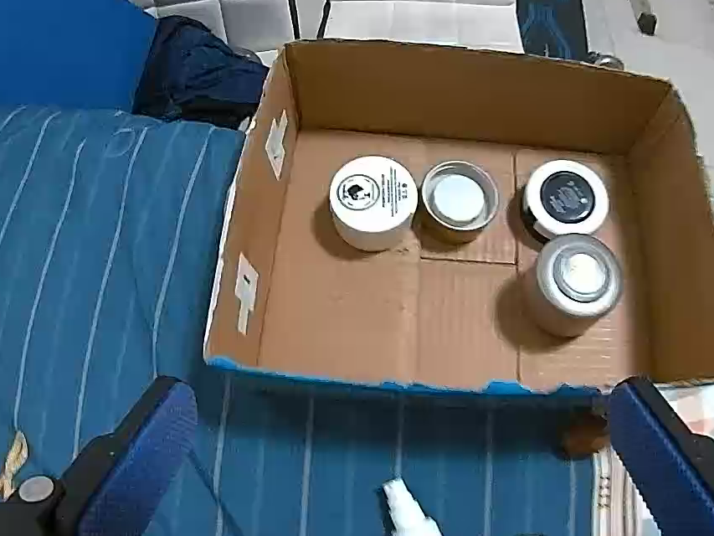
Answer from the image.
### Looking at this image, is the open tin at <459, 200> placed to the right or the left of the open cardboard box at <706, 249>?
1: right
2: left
2

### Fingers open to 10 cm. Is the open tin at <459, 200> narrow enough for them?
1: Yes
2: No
1

